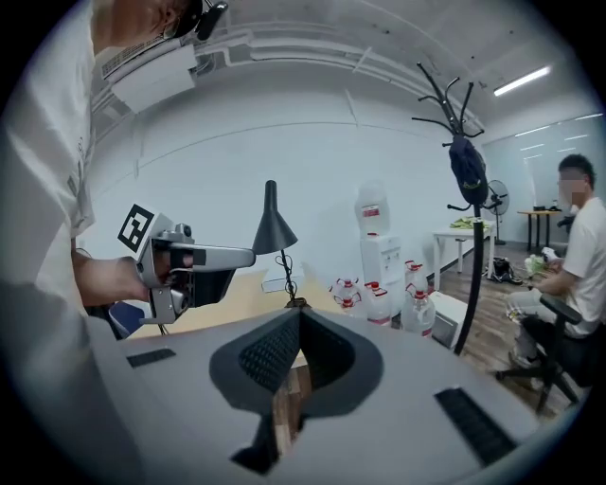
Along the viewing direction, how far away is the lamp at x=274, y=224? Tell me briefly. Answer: Maybe 0.413 m.
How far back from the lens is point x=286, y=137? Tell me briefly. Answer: Its depth is about 1.255 m.
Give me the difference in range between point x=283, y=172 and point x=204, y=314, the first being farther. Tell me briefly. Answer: 0.695 m more distance.
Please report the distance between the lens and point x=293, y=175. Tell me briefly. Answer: Its depth is about 1.286 m.
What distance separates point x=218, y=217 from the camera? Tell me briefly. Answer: Maybe 1.192 m.
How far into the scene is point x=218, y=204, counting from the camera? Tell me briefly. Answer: It's about 1.185 m away.
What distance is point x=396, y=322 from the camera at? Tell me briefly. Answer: Roughly 1.168 m.
